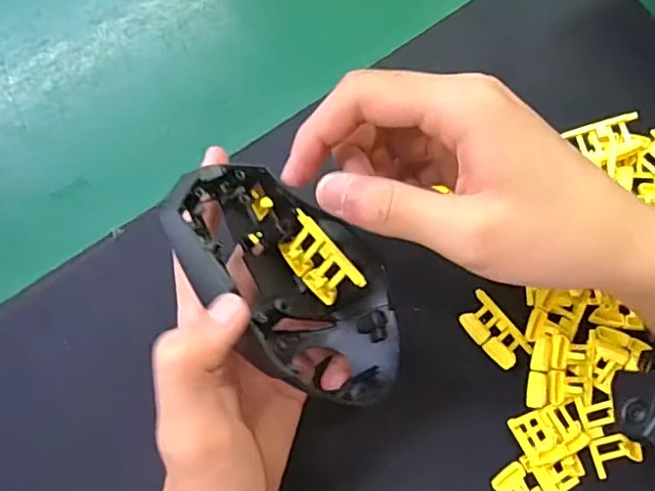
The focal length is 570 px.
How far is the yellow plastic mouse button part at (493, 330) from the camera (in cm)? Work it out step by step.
Endpoints: (474, 292), (529, 352)
Physical size ≈ 4.3 cm
Size in the image = sqrt((529 - 474)^2 + (352 - 292)^2) = 81 px
Depth = focal length * physical size / size in the image = 570 * 4.3 / 81 = 30.3 cm
